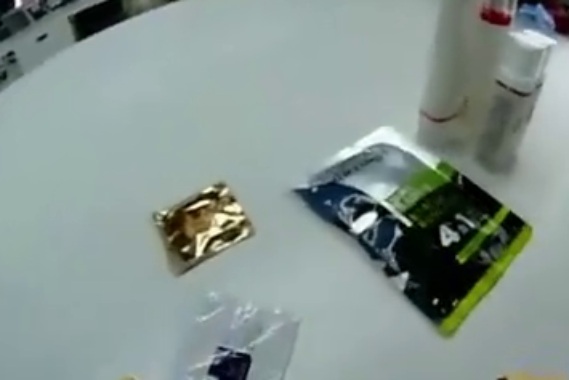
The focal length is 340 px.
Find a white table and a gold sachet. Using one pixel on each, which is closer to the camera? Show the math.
White table: at (84, 135), depth: about 33.3 cm
Gold sachet: at (202, 225), depth: about 23.8 cm
Compare the depths: 23.8 < 33.3
Answer: gold sachet
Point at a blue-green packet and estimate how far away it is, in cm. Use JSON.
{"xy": [422, 222], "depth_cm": 22.6}
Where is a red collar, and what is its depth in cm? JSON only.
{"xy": [494, 16], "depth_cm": 19.8}
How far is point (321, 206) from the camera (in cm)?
24.1
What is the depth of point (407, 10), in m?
0.592
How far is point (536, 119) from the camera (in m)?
0.324
